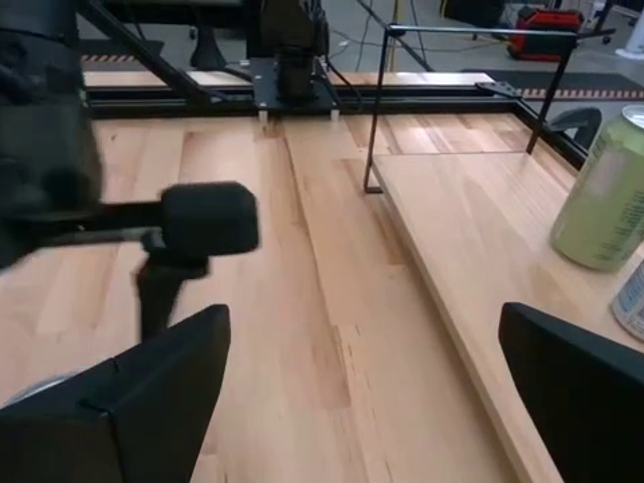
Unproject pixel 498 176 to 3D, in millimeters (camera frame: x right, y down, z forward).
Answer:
(195, -72, 474)

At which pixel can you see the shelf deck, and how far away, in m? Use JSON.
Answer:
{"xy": [480, 228], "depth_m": 0.399}

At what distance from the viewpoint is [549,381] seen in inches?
3.36

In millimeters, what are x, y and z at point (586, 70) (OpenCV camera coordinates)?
(2176, -1403, 3496)

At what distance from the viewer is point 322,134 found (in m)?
0.623

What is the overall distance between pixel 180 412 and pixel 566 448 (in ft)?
0.240

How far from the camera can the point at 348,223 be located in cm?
46.7

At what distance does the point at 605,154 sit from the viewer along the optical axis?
0.321 meters

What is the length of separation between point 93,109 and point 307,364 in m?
0.495

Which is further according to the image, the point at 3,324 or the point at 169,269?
the point at 3,324

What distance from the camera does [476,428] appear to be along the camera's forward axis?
0.979 ft

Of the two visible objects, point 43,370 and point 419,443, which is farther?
point 43,370

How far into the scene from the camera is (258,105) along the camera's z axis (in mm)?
629

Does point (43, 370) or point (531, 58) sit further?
point (531, 58)

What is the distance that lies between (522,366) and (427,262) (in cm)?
27.0

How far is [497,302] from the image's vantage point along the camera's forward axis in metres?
0.329

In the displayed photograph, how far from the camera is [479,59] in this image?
3.523m

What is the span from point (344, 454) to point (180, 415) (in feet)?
0.754
